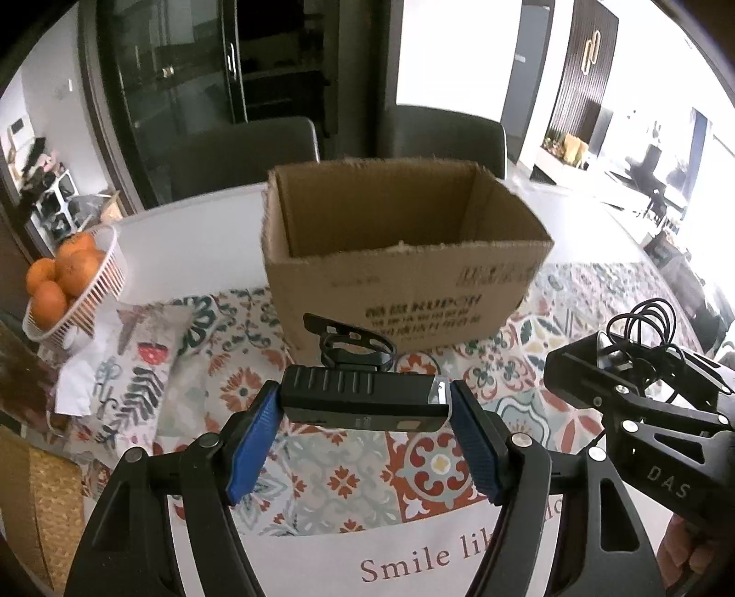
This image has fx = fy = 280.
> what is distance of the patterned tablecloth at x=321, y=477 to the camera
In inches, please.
It's about 8.8 in away.
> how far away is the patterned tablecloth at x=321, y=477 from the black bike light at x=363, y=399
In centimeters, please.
I'd say 17.0 cm.
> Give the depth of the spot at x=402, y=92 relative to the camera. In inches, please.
It's 39.8 in away.
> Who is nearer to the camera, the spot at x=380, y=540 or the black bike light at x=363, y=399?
The black bike light at x=363, y=399, by the look of it.
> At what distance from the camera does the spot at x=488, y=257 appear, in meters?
0.189 m or so.
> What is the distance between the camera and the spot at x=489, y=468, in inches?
About 2.7 in from the camera.
